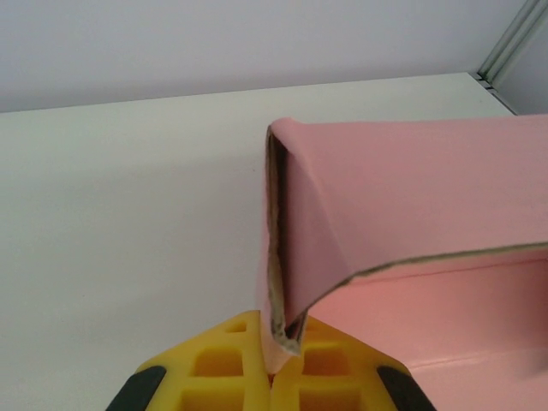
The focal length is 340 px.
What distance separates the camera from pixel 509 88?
0.691 meters

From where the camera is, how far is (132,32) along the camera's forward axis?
0.452 m

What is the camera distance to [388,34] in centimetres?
59.2

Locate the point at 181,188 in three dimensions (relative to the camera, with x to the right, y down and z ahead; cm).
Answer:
(-11.1, -2.1, 41.4)

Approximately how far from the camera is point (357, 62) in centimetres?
62.6

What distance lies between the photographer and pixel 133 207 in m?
0.387

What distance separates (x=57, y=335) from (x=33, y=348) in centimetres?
1.9

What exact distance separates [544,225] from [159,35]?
517 millimetres

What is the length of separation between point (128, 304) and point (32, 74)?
357mm

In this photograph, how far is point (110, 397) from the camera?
10.91 inches

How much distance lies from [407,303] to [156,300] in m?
0.254

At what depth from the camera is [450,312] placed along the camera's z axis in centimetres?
15.3

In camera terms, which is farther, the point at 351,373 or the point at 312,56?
the point at 312,56

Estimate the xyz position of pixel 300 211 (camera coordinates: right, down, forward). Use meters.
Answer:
(0.006, 0.001, 0.065)

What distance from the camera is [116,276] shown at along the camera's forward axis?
338 mm

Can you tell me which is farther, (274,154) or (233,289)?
(233,289)

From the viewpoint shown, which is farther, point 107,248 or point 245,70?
point 245,70

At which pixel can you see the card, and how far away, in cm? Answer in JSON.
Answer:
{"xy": [412, 197], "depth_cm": 6.2}
